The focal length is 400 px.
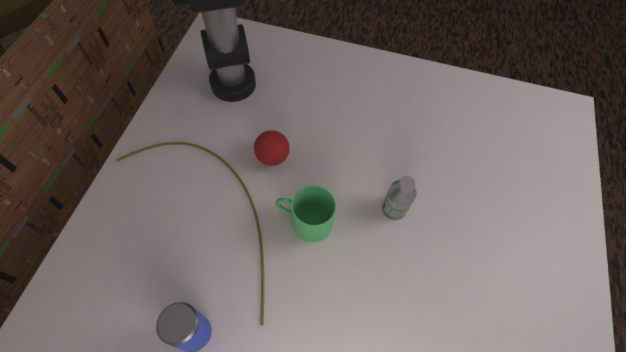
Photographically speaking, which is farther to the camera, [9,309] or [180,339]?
[9,309]

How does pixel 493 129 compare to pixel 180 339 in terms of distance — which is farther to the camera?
pixel 493 129

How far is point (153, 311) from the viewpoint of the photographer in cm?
75.3

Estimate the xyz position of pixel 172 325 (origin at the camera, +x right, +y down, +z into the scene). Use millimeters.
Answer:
(-222, 237, 628)

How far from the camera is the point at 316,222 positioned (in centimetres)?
84.8

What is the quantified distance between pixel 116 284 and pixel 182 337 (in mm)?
241

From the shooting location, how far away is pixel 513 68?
2.112m

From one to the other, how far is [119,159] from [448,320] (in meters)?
0.780

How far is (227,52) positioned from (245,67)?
0.134 metres

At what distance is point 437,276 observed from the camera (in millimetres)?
805

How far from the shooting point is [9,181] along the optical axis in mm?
901

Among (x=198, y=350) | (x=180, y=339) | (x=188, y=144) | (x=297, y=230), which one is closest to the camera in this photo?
(x=180, y=339)

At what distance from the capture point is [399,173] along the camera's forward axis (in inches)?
36.13

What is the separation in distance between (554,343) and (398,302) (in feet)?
0.975

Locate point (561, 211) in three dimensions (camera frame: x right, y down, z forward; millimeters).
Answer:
(552, 80, 884)

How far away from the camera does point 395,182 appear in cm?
79.7

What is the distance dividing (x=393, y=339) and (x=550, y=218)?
1.465ft

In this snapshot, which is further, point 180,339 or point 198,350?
point 198,350

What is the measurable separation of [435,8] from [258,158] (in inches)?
75.26

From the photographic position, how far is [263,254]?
0.814 metres

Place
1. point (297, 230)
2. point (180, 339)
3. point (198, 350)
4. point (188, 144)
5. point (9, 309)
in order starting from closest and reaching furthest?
point (180, 339), point (198, 350), point (297, 230), point (188, 144), point (9, 309)

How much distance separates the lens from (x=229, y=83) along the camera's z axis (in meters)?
0.973

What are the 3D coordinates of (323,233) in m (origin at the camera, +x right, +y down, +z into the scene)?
(0.020, 0.116, 0.799)
